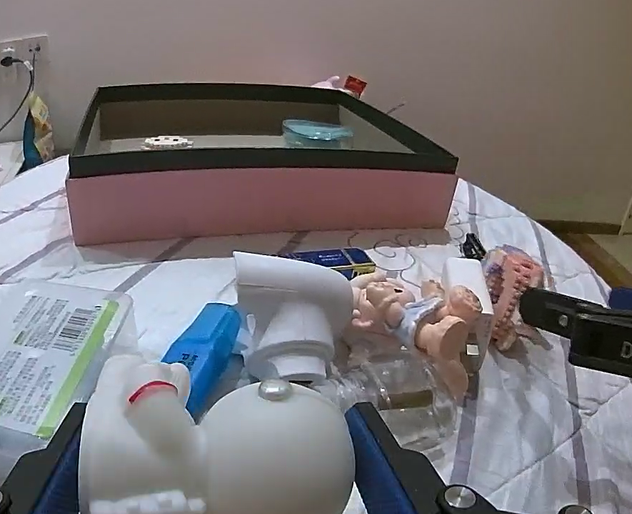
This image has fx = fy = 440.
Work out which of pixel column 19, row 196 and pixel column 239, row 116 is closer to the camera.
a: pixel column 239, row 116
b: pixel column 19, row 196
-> b
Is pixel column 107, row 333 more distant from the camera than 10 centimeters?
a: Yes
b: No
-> a
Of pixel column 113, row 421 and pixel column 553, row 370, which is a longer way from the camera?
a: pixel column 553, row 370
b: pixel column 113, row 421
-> a
